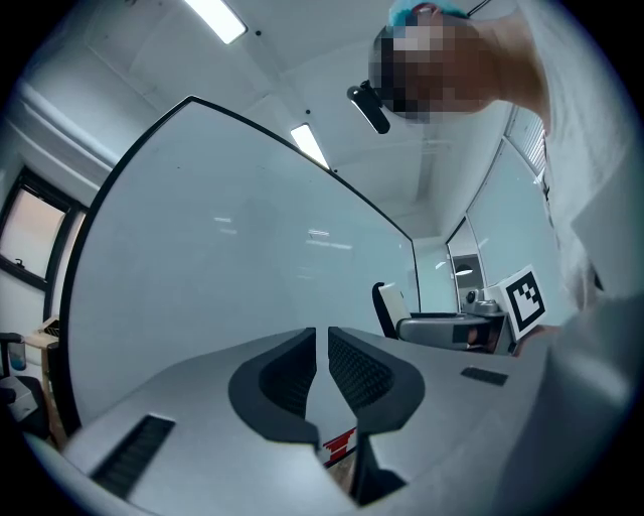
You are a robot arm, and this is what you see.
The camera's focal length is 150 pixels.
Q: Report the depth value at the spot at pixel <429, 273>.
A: about 232 centimeters
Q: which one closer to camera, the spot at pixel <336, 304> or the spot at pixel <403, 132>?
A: the spot at pixel <336, 304>
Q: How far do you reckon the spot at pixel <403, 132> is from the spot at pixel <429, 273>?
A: about 224 centimeters
